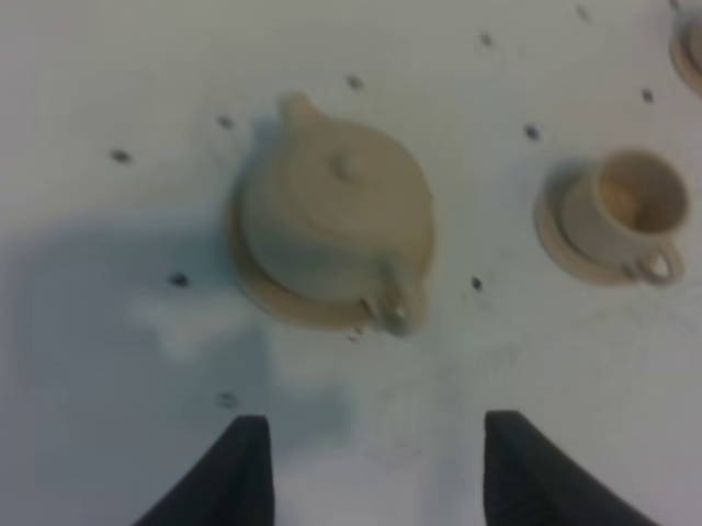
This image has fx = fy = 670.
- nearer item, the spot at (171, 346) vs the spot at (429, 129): spot at (171, 346)
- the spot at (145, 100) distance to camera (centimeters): 36.1
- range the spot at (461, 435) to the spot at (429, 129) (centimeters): 17.2
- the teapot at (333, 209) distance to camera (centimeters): 27.7
